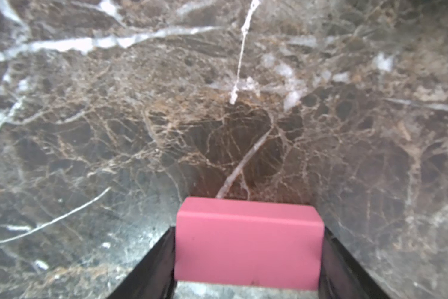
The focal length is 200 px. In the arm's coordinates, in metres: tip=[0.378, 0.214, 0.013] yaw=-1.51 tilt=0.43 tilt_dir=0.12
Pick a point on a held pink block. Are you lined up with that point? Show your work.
Held pink block: pixel (248, 255)
Spot straight below the gripper: (247, 239)
Offset right in the image ≈ 0.001 m
Offset up in the image ≈ 0.001 m
Image right, in the arm's axes = (cos(yaw), sin(yaw)) = (cos(-1.51), sin(-1.51)) = (0.061, -0.998)
Image up, in the arm's axes = (-sin(yaw), cos(yaw)) = (0.998, 0.061)
Move = offset right × image right + offset up × image up = 0.001 × (0.061, -0.998) + 0.001 × (0.998, 0.061) = (0.001, -0.001) m
Goal = tip + move = (0.378, 0.214) + (0.001, -0.001) = (0.379, 0.213) m
Distance to move = √(0.001² + (-0.001)²) = 0.001 m
Lined up (within 0.02 m)? 0.001 < 0.02, so yes
